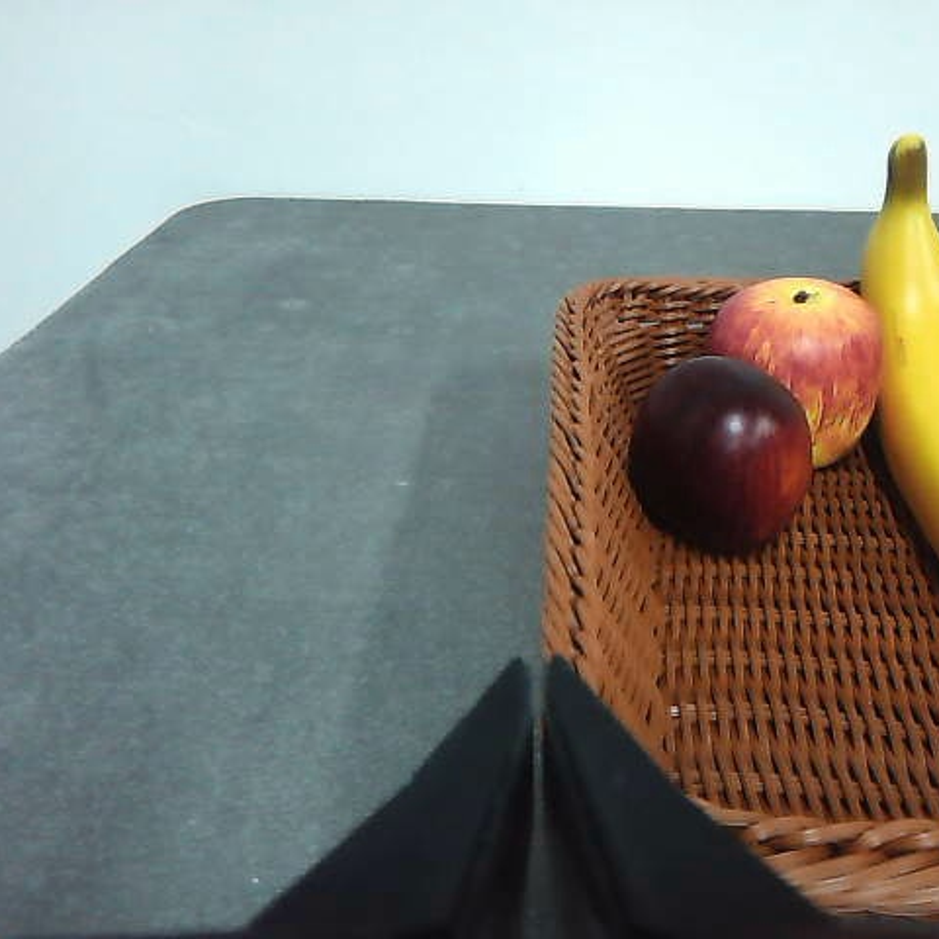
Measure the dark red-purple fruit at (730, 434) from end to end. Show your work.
Actual span ~ 6.5 cm
Edges: (679, 537), (762, 371)
Span in the image = sqrt((762 - 679)**2 + (537 - 371)**2) = 186 px
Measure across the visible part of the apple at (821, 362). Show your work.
Actual span ~ 7.0 cm
Edges: (750, 285), (871, 416)
Span in the image = sqrt((871 - 750)**2 + (416 - 285)**2) = 178 px
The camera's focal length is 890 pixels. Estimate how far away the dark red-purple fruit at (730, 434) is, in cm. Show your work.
Depth = focal length * actual span / span in the image = 890 * 6.5 / 186 = 31.1 cm
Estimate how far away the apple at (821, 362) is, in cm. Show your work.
Depth = focal length * actual span / span in the image = 890 * 7.0 / 178 = 35.0 cm
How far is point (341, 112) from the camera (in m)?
0.664
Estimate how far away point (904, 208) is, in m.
0.359
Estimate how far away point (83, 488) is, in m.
0.365
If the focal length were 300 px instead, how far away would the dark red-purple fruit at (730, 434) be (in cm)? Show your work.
Depth = focal length * actual span / span in the image = 300 * 6.5 / 186 = 10.5 cm
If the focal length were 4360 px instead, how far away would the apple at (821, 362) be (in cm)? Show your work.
Depth = focal length * actual span / span in the image = 4360 * 7.0 / 178 = 171.5 cm
